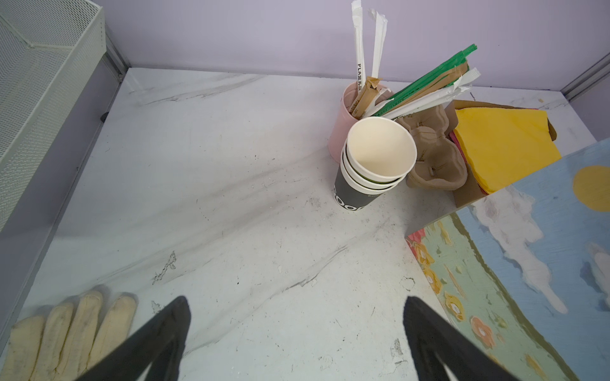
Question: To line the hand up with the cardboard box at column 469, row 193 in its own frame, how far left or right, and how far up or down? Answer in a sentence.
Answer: It's 30.7 centimeters right and 9.3 centimeters down in the gripper's frame.

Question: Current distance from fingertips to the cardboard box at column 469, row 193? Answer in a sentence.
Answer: I estimate 42.0 centimeters.

